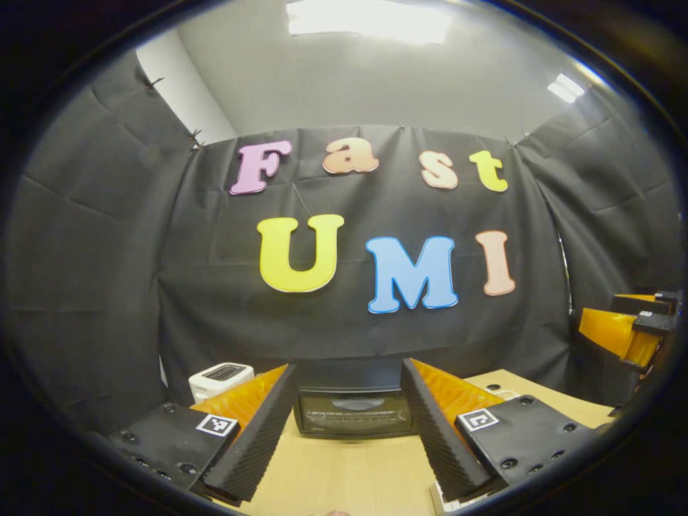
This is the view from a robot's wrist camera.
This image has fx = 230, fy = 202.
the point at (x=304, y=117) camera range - 1795 millimetres
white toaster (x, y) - (x=220, y=378)
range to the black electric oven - 427 millimetres
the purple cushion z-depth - Not in view
